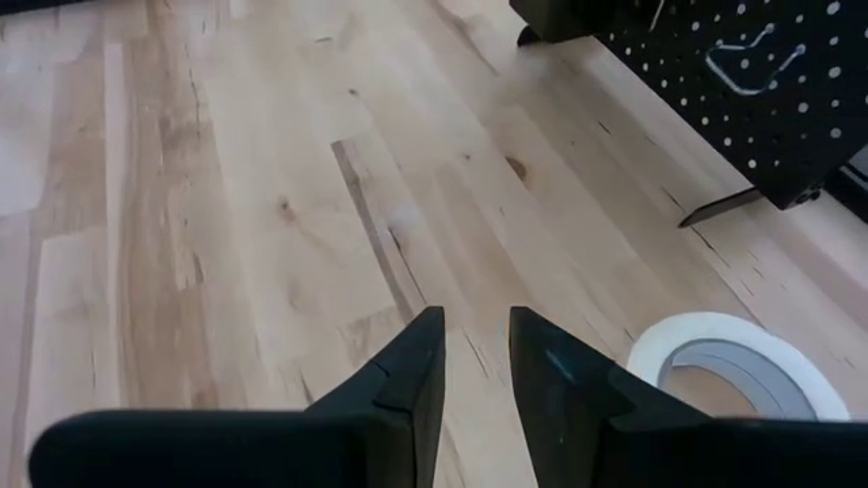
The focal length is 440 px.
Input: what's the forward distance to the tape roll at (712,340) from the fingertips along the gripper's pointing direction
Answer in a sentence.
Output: For the fingertips to be even with the tape roll at (712,340), the arm must advance 4.5 in.
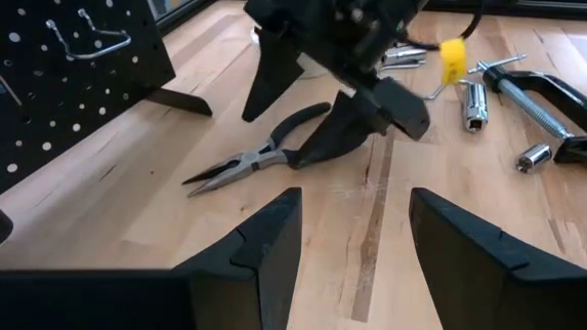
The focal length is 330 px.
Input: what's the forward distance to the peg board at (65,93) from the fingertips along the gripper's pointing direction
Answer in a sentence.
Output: For the fingertips to be even with the peg board at (65,93), the arm must advance 6.3 in.
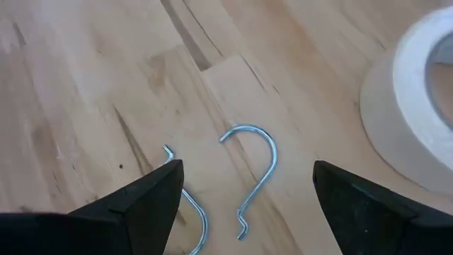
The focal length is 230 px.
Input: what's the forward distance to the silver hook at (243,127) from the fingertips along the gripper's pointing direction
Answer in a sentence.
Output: For the fingertips to be even with the silver hook at (243,127), the arm must advance 2.2 in.
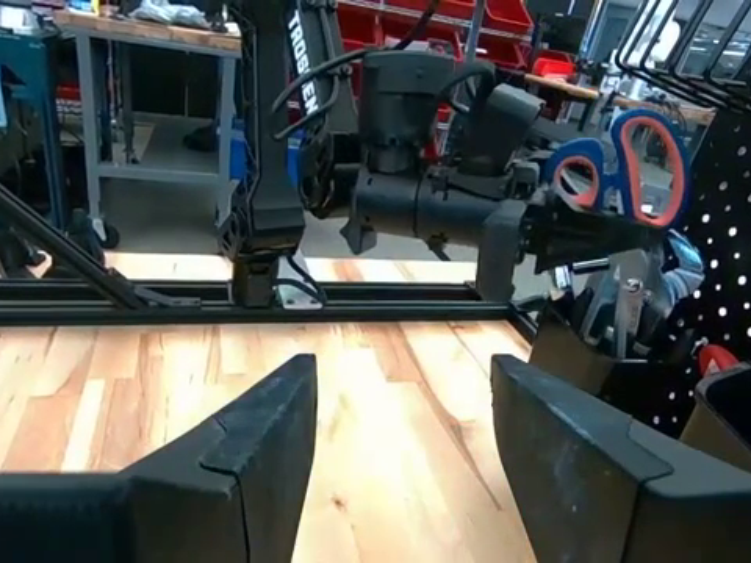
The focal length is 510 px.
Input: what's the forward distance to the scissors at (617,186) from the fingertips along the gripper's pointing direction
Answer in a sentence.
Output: For the fingertips to be even with the scissors at (617,186), the arm must advance 9.6 in.
